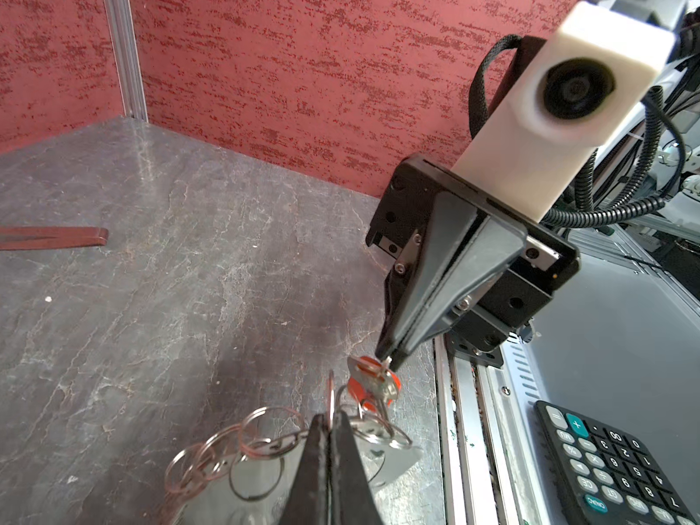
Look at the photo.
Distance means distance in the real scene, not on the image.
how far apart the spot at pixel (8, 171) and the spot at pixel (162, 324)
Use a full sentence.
The Euclidean distance from the spot at pixel (8, 171) to the spot at pixel (162, 324) measures 376 millimeters.
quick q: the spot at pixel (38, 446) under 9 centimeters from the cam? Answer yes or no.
No.
